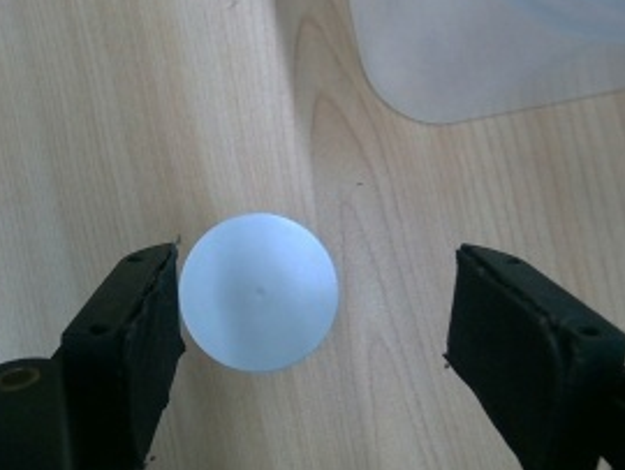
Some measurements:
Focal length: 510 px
Planning a pinch grasp: is the white bulb at column 258, row 288 narrower than the 2 cm finger gap? Return JSON.
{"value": false}
What distance separates the white bulb at column 258, row 288 from the camera (centimeters)? Round it. Return JSON.
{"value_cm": 13}
